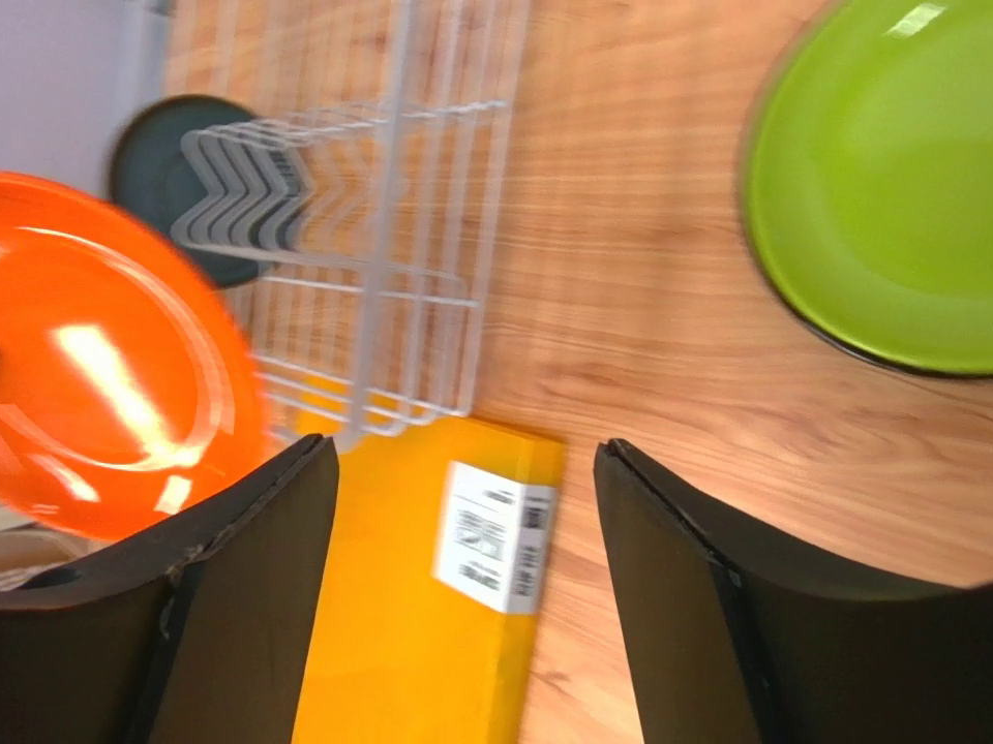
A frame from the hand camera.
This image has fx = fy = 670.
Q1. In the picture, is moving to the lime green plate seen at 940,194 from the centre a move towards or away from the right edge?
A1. Towards.

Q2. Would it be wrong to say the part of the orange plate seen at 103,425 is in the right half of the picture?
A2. Yes.

